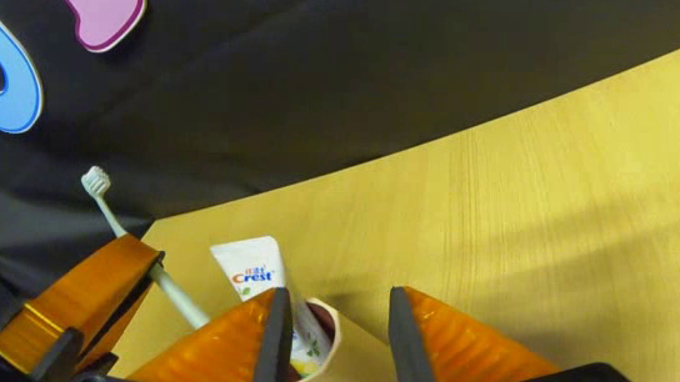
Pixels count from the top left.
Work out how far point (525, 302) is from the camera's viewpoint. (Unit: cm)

24

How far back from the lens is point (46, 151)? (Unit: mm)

577

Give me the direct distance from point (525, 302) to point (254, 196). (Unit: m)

0.47

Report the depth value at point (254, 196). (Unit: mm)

629

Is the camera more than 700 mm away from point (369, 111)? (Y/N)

N

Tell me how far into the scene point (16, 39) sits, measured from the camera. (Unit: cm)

37

